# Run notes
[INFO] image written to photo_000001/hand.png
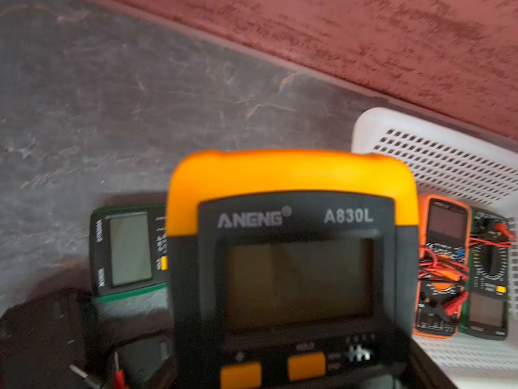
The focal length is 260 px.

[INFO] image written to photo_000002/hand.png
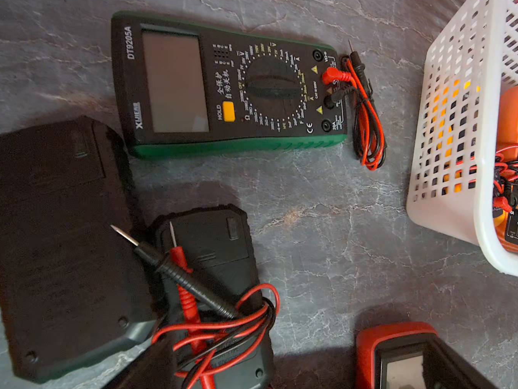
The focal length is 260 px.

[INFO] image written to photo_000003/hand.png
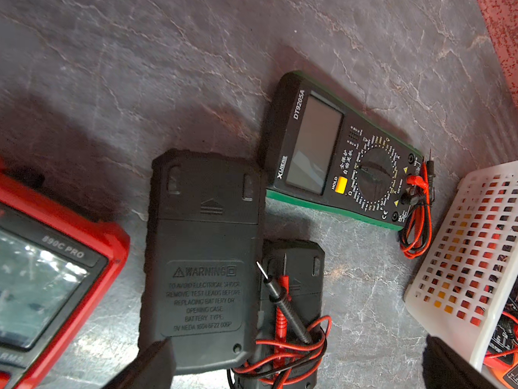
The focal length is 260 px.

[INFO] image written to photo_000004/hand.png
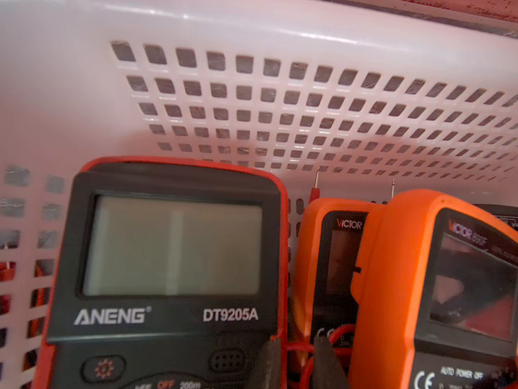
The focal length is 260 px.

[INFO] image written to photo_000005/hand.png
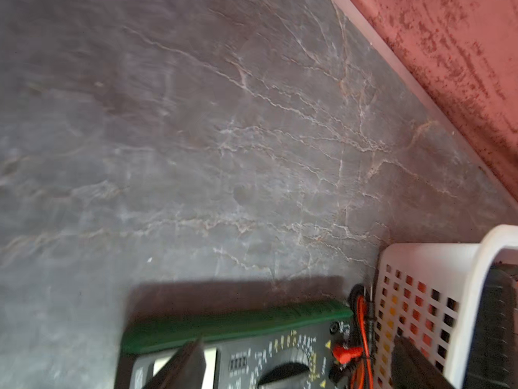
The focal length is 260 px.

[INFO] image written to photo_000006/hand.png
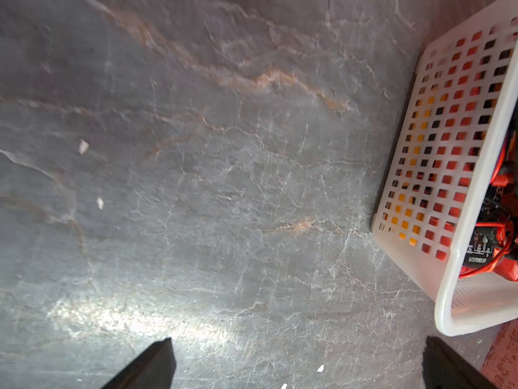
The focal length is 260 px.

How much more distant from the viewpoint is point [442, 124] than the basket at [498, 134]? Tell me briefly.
Estimated 5.2 centimetres.
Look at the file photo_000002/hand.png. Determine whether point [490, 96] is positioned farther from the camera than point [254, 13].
No
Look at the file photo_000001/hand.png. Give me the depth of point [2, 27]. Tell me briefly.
34.9 centimetres or so.
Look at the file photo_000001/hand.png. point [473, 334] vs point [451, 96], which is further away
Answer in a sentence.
The farther one is point [451, 96].
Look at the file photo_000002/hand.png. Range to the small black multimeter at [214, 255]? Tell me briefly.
17.2 centimetres or so.
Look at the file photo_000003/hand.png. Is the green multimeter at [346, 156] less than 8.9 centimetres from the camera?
No
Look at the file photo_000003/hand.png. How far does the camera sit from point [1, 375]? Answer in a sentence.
It's about 12.0 centimetres away.
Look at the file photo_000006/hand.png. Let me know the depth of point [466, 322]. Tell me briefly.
17.9 centimetres, roughly.
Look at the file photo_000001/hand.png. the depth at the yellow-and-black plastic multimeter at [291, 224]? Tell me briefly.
6.6 centimetres or so.
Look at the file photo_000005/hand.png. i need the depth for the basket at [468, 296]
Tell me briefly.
13.3 centimetres.
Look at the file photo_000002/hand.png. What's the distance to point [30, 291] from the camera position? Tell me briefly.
Looks like 13.8 centimetres.
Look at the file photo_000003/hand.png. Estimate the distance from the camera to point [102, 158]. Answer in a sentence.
Its depth is about 16.9 centimetres.
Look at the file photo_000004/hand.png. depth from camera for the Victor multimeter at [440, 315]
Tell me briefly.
Close to 8.6 centimetres.
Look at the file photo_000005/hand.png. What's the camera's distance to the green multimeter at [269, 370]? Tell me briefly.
Depth: 17.8 centimetres.
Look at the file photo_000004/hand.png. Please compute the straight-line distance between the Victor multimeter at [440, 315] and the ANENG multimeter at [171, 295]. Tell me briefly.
Close to 10.1 centimetres.
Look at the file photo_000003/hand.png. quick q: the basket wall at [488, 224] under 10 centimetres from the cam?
No
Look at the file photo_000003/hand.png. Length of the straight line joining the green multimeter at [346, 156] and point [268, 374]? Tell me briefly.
Straight line: 16.0 centimetres.
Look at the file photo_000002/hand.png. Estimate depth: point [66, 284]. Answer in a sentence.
I'd estimate 13.9 centimetres.
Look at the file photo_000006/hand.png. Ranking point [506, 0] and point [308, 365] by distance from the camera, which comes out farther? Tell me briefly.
point [308, 365]
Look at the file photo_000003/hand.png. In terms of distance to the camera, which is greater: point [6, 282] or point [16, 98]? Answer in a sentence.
That would be point [16, 98].
